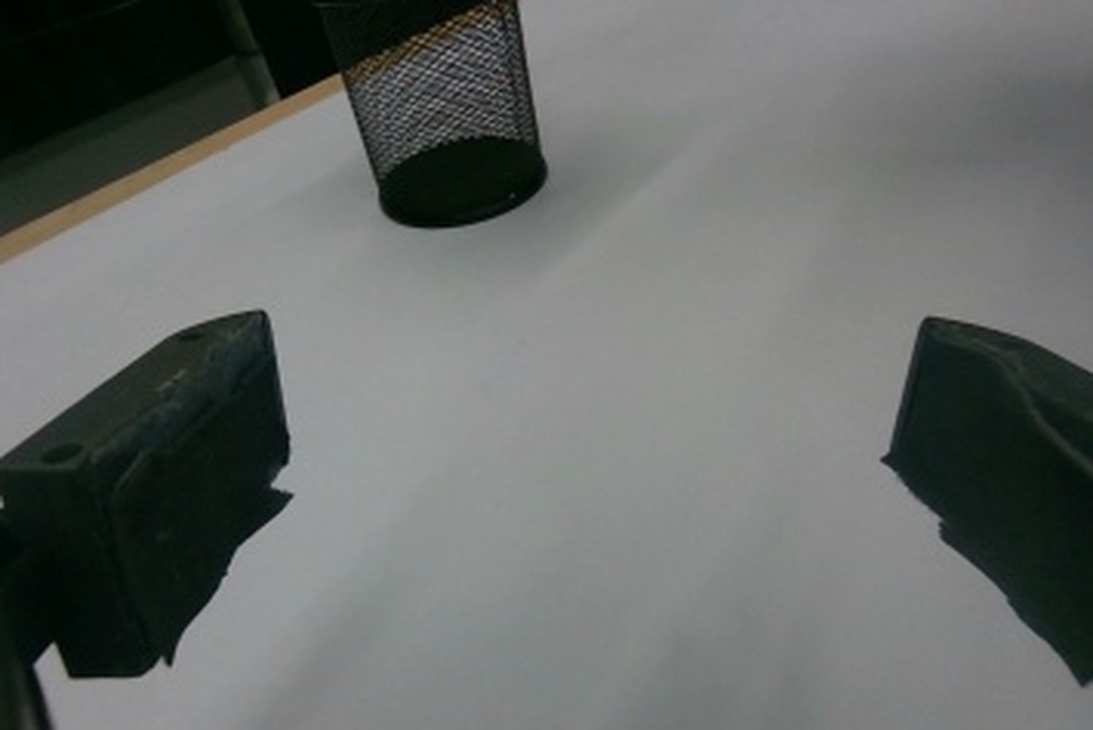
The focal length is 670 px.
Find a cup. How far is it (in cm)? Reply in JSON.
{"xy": [426, 53], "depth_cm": 25.8}
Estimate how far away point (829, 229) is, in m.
0.259
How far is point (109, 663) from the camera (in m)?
0.068
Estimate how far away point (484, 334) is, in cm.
24.1
